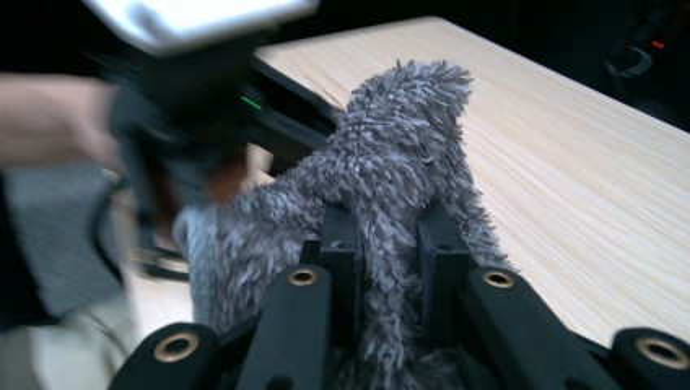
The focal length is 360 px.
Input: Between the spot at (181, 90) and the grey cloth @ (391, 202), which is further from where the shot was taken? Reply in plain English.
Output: The spot at (181, 90) is the farther one.
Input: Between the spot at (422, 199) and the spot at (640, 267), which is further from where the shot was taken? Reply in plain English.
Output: The spot at (640, 267) is the farther one.
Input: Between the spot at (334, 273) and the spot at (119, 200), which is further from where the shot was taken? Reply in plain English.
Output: The spot at (119, 200) is the farther one.
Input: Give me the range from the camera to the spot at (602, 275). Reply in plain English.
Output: It's 27.3cm away.
